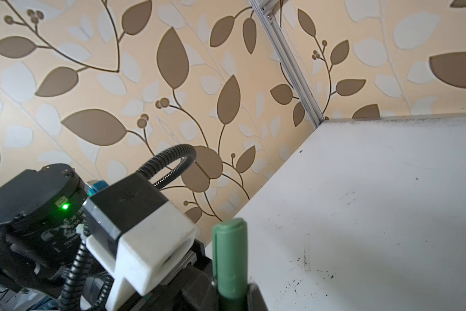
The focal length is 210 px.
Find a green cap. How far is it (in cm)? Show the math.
Position in the image: (230, 232)
Edge pixels: (217, 284), (247, 284)
Apparent size = 247 - 217 = 30 px
True size: about 1.2 cm
Distance = focal length * true size / apparent size = 210 * 1.2 / 30 = 8.4 cm
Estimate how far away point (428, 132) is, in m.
0.46
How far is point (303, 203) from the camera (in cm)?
55.1
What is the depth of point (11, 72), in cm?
50.6
